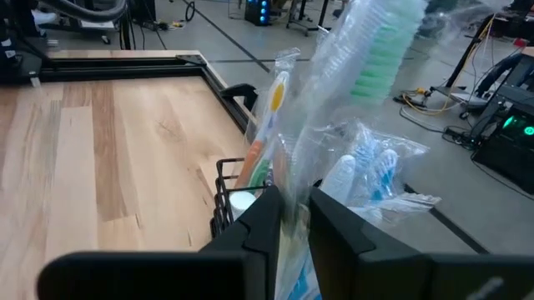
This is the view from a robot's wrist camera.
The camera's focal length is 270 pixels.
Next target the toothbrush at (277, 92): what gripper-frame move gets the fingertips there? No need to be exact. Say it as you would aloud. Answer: Left zero centimetres, up three centimetres, forward eleven centimetres
